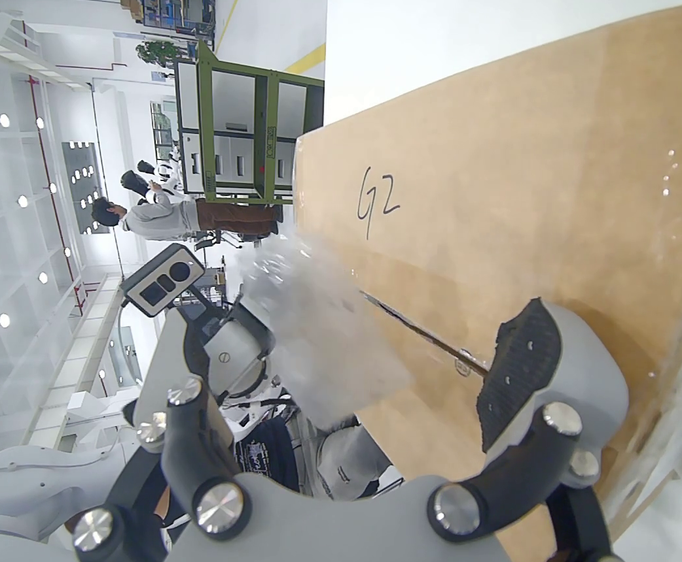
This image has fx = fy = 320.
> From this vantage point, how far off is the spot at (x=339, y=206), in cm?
24.2 cm
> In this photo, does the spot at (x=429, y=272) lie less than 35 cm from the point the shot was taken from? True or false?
true
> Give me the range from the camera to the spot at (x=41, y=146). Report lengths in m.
5.636 m
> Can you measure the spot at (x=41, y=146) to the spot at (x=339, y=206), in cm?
807.5 cm
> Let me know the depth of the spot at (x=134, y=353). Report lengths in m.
5.817 m
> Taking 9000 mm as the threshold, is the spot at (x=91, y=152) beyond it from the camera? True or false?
false
